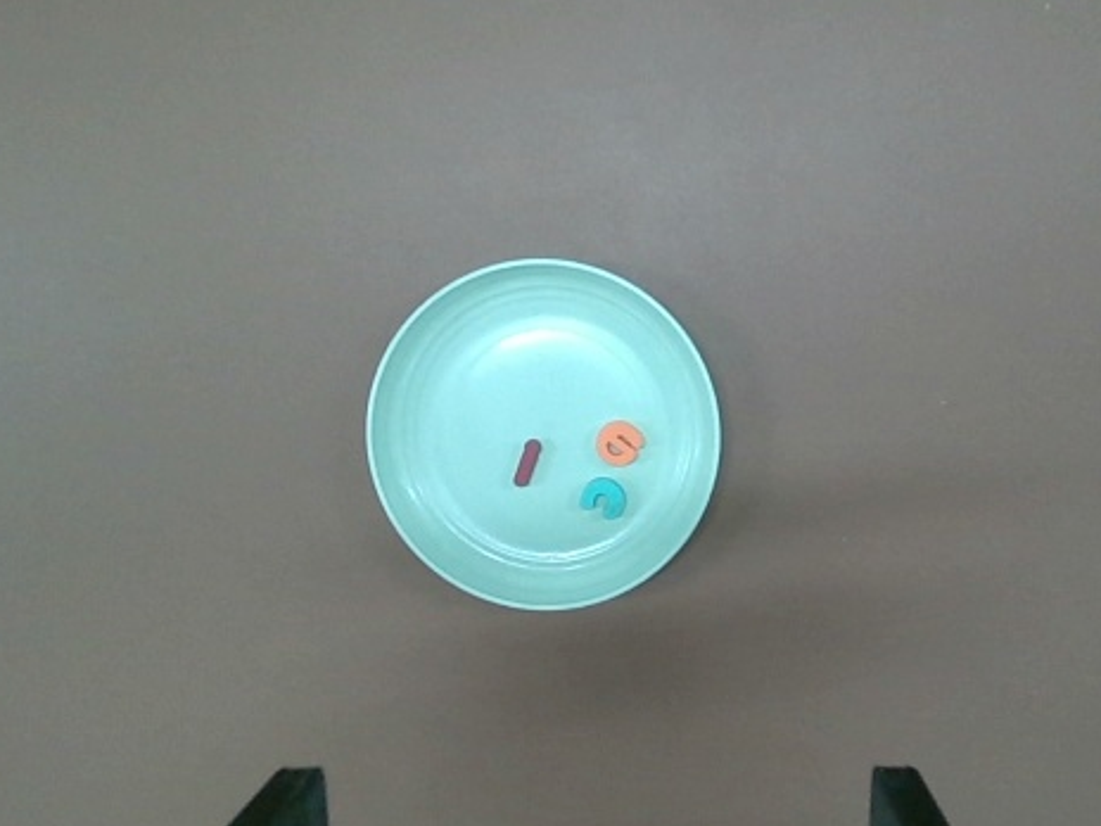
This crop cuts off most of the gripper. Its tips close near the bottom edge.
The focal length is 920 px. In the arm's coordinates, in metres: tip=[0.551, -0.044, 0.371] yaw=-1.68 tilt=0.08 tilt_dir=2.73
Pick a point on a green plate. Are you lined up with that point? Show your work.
Green plate: pixel (544, 352)
Where the gripper would land: (657, 445)
Gap right in the picture ≈ -0.063 m
Gap up in the picture ≈ 0.053 m
Picture right, in the arm's axes = (cos(yaw), sin(yaw)) = (cos(-1.68), sin(-1.68)) = (-0.109, -0.994)
Picture up, in the arm's axes = (-sin(yaw), cos(yaw)) = (0.994, -0.109)
Move = gap right * picture right + gap up * picture up = -0.063 * (-0.109, -0.994) + 0.053 * (0.994, -0.109) = (0.060, 0.057) m
New position = tip + move = (0.551, -0.044) + (0.060, 0.057) = (0.611, 0.013) m
Length of the move = sqrt(0.060^2 + 0.057^2) = 0.083 m
Lined up (within 0.02 m)? 0.083 >= 0.02, so no
